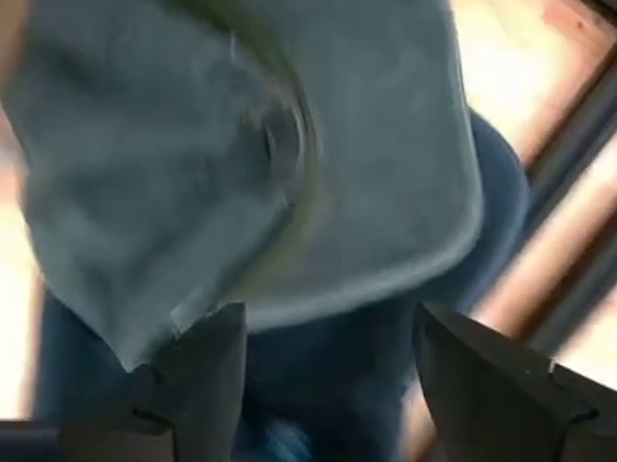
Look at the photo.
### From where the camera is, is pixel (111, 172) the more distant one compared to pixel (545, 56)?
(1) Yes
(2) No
(2) No

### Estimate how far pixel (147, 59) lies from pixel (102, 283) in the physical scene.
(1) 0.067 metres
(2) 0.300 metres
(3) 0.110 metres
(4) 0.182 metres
(3) 0.110 metres

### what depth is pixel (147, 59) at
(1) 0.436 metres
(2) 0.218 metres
(2) 0.218 metres

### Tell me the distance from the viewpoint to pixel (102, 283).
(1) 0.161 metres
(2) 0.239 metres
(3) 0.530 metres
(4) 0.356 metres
(2) 0.239 metres

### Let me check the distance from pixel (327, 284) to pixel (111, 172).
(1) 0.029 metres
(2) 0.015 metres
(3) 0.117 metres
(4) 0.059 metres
(3) 0.117 metres

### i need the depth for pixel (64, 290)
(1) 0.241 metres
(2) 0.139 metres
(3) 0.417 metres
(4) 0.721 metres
(1) 0.241 metres

